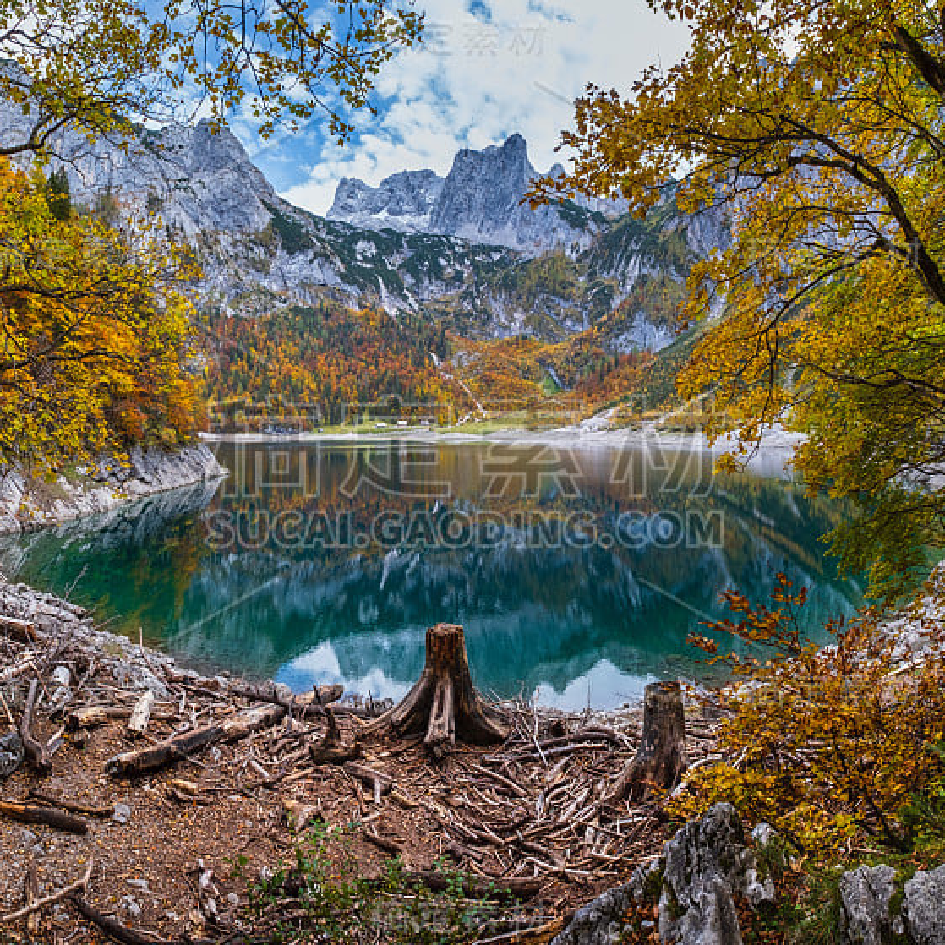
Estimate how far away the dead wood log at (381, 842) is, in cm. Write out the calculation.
Opposite edges: (363, 833), (403, 852)
Real size ≈ 38.7 cm
Apparent size = √((403 - 363)² + (852 - 833)²) = 44 px
Focal length ≈ 620 px
Depth = focal length × real size / apparent size = 620 × 38.7 / 44 = 545.3 cm
